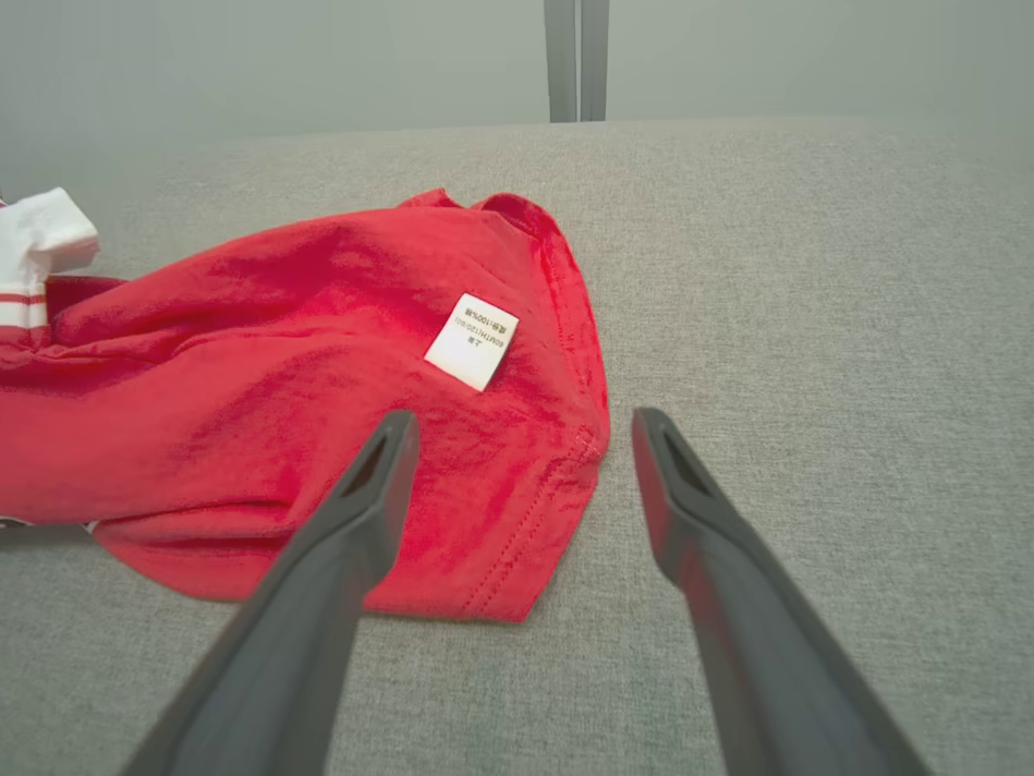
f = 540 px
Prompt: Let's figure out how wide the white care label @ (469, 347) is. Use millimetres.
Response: 25 mm

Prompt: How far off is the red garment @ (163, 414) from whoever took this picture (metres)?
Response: 0.20 m

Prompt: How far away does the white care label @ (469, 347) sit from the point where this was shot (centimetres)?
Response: 21 cm

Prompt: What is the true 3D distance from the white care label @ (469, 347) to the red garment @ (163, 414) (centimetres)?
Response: 12 cm

